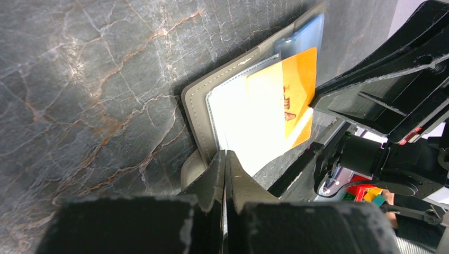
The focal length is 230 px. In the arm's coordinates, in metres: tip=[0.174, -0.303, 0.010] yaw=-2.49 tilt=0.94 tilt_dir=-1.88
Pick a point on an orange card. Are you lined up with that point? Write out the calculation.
Orange card: pixel (288, 98)
Where the gripper would land if lowered straight down: (216, 152)
Error right in the picture ≈ 0.049 m
Error up in the picture ≈ 0.032 m
Picture right, in the arm's axes = (cos(yaw), sin(yaw)) = (cos(-2.49), sin(-2.49)) = (-0.795, -0.606)
Picture up, in the arm's axes = (-sin(yaw), cos(yaw)) = (0.606, -0.795)
Move = error right × picture right + error up × picture up = 0.049 × (-0.795, -0.606) + 0.032 × (0.606, -0.795) = (-0.020, -0.055) m
Target = tip + move = (0.174, -0.303) + (-0.020, -0.055) = (0.154, -0.358) m
Distance to move = √((-0.020)² + (-0.055)²) = 0.059 m
Lined up (within 0.02 m)? 0.059 ≥ 0.02, so no
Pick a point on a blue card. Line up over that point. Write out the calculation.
Blue card: pixel (305, 33)
Where the gripper would land if lowered straight down: (216, 152)
Error right in the picture ≈ 0.081 m
Error up in the picture ≈ 0.074 m
Picture right, in the arm's axes = (cos(yaw), sin(yaw)) = (cos(-2.49), sin(-2.49)) = (-0.795, -0.606)
Picture up, in the arm's axes = (-sin(yaw), cos(yaw)) = (0.606, -0.795)
Move = error right × picture right + error up × picture up = 0.081 × (-0.795, -0.606) + 0.074 × (0.606, -0.795) = (-0.020, -0.108) m
Target = tip + move = (0.174, -0.303) + (-0.020, -0.108) = (0.154, -0.411) m
Distance to move = √((-0.020)² + (-0.108)²) = 0.110 m
Already lined up (within 0.02 m)? 0.110 ≥ 0.02, so no
